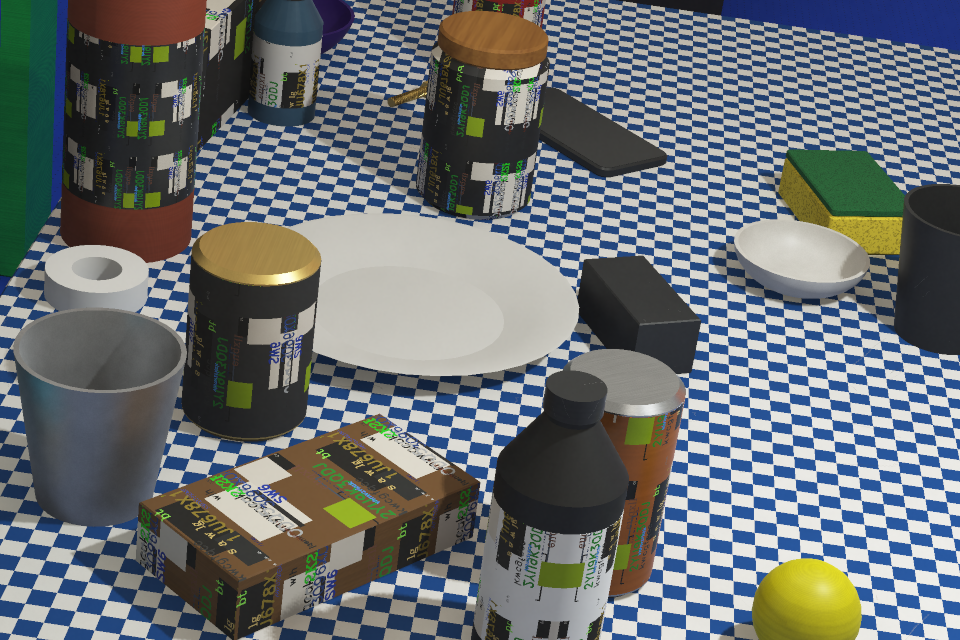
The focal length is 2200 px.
Input: In this picture, how far from the camera is the box at (305, 524)?
[A] 2452mm
[B] 1145mm
Output: B
Input: Judge whether the can at (250, 330) lies more than 800mm away from the camera.
[A] No
[B] Yes
Output: B
Input: Estimate how far from the lens the sponge at (845, 196) is.
[A] 5395mm
[B] 2938mm
[C] 9906mm
[D] 1600mm
Output: D
Input: What is the distance between the camera and point (371, 534)?
[A] 1650mm
[B] 1154mm
Output: B
Input: depth of point (96, 194)
[A] 719mm
[B] 5683mm
[C] 2854mm
[D] 1433mm
Output: D
Input: How far away does point (769, 639) sit from the point where this was shot?
[A] 651mm
[B] 1132mm
[C] 374mm
Output: B
